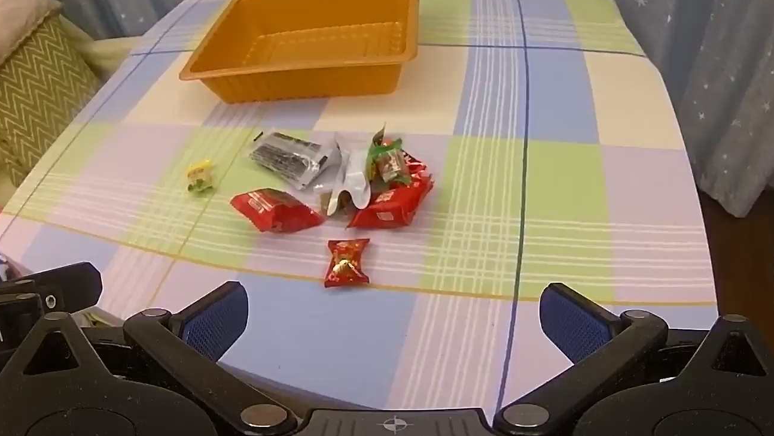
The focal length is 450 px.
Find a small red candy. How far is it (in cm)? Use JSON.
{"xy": [343, 271], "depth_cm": 32.4}
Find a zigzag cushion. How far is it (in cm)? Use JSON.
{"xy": [44, 82], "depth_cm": 95.8}
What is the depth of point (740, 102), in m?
0.966
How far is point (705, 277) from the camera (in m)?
0.289
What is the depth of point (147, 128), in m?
0.504
